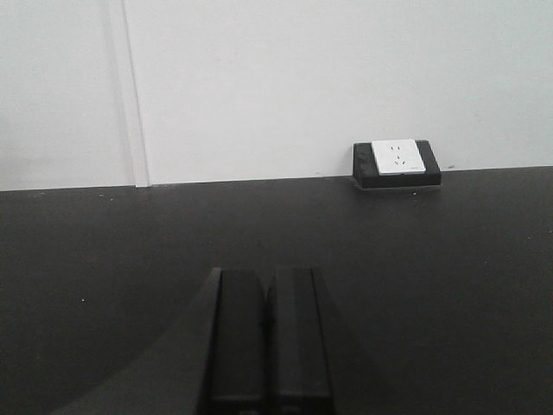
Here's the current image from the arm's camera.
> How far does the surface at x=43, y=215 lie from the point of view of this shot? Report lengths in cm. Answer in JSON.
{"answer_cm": 71.6}
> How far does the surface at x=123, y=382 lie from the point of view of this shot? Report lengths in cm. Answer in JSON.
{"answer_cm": 7.1}
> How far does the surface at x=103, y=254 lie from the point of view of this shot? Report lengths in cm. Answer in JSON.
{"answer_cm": 57.1}
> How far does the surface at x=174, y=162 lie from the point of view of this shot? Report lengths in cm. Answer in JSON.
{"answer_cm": 84.7}
